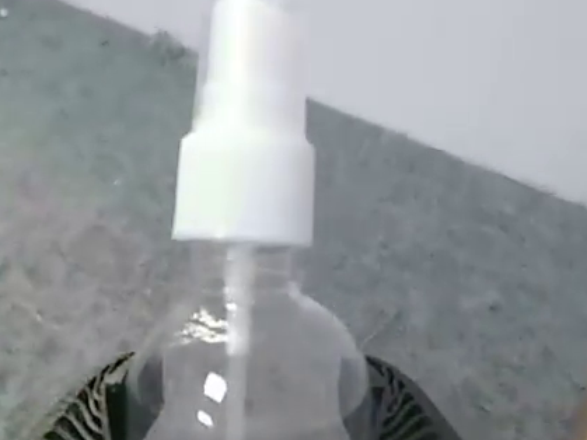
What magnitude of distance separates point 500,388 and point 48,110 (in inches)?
14.66

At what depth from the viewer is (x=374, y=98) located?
1.632 ft

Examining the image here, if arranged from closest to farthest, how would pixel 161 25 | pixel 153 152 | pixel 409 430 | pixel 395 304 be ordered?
pixel 409 430 < pixel 395 304 < pixel 153 152 < pixel 161 25

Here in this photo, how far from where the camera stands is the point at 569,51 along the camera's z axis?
0.404 meters

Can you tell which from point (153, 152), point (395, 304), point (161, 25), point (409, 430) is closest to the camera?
point (409, 430)

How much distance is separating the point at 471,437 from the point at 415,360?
0.048 metres

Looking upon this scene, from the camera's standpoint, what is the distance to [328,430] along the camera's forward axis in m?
0.106

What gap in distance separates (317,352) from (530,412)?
25.8cm

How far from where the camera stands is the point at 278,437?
103 mm

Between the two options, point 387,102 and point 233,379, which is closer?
point 233,379

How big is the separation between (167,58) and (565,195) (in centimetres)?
34.2

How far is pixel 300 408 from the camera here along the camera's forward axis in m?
0.104

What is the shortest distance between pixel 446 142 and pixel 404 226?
0.099 metres

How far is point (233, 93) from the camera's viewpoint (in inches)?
4.35

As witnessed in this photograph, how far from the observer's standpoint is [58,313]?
341 mm

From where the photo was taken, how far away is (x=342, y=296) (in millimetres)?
369

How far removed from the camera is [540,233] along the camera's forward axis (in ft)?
1.400

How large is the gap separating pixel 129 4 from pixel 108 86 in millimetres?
117

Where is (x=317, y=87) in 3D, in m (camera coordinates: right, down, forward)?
(0.019, -0.108, 0.521)

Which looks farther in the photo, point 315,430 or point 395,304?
point 395,304

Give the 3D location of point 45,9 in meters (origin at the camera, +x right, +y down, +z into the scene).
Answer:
(-0.235, -0.199, 0.602)

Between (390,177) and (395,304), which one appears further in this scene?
(390,177)

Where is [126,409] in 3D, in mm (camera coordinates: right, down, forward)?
(-29, 33, 108)
